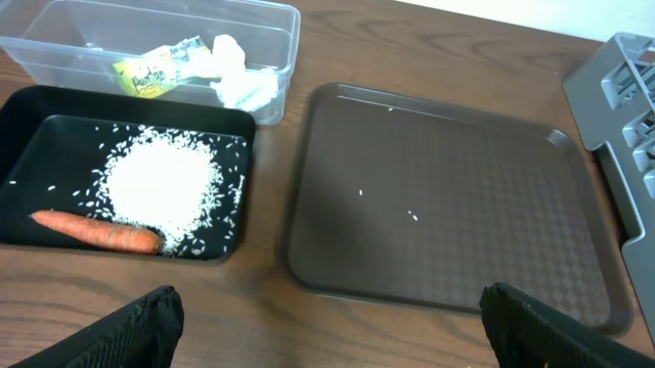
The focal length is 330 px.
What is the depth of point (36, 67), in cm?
37.5
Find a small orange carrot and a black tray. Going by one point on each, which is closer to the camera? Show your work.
Small orange carrot: at (113, 236), depth ≈ 32.7 cm
Black tray: at (444, 203), depth ≈ 42.1 cm
Compare the depths: 32.7 < 42.1
Closer: small orange carrot
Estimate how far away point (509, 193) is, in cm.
44.3
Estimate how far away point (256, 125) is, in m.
0.446
